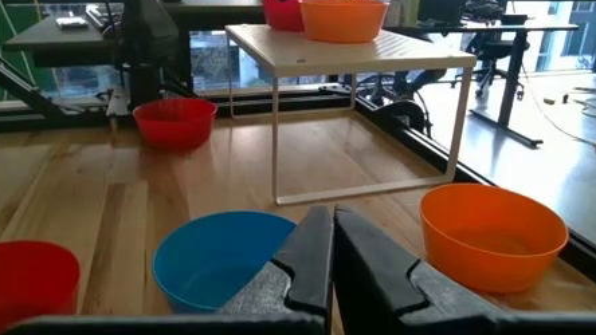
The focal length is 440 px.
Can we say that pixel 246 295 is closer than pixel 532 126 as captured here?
Yes

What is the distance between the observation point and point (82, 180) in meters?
0.53

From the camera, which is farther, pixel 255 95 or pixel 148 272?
pixel 255 95

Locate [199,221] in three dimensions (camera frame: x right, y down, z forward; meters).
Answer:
(-0.081, 0.044, 0.366)

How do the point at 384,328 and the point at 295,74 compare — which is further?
the point at 295,74

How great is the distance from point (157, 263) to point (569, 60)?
472.1 cm

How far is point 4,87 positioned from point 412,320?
2.474 ft

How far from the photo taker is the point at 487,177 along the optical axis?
0.52 metres

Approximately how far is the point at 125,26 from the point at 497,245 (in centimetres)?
57.6

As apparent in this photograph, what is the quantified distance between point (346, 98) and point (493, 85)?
3119mm

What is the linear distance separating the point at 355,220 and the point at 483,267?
28.2 centimetres

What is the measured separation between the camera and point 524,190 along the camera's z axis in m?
2.17

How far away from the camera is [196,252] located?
364 mm

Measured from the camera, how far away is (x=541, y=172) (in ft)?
7.76

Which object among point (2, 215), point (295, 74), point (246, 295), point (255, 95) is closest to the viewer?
point (246, 295)

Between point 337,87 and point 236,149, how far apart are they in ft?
1.06

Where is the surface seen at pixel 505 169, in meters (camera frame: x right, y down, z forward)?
(1.106, 0.009, 2.381)

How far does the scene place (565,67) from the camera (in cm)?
410.8

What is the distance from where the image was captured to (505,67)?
11.555 feet

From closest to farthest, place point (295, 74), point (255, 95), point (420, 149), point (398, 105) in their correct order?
point (295, 74) < point (420, 149) < point (398, 105) < point (255, 95)

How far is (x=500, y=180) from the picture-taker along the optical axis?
2.28 m

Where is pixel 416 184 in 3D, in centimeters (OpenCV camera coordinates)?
(14.1, 2.0, 53.2)

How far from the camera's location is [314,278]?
71 mm
